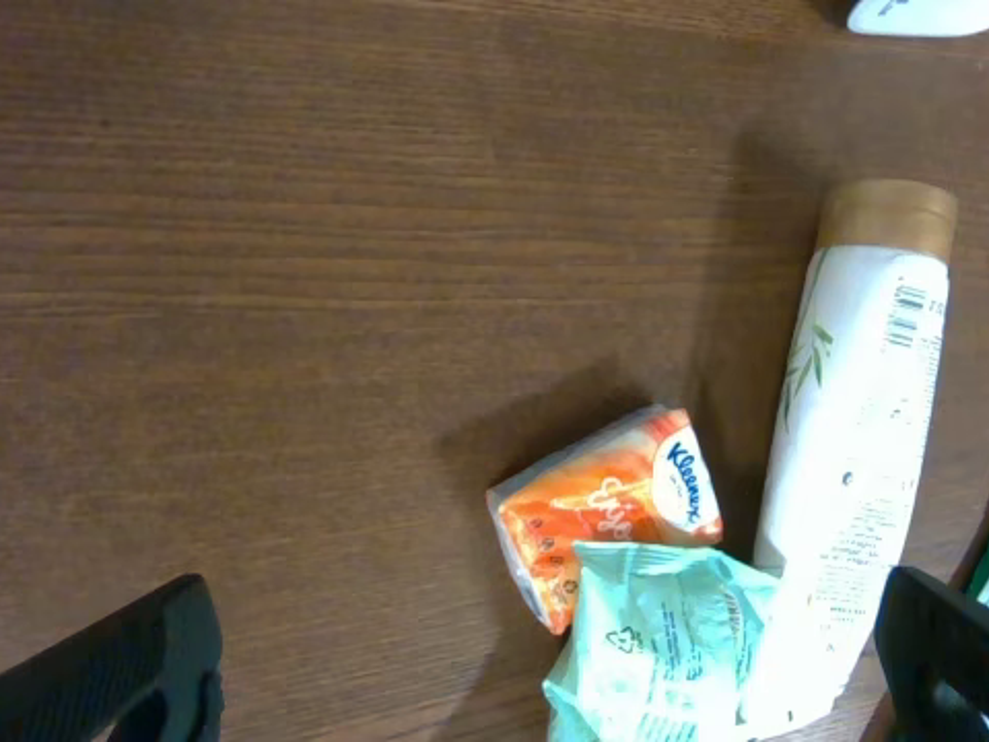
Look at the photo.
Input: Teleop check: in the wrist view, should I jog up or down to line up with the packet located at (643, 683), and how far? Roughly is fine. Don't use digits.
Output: eleven centimetres down
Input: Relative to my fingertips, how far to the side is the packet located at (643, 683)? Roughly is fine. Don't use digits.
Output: three centimetres right
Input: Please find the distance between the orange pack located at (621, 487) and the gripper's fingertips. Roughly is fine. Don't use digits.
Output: thirteen centimetres
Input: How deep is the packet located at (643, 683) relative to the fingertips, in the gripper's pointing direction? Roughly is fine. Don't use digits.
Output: eight centimetres
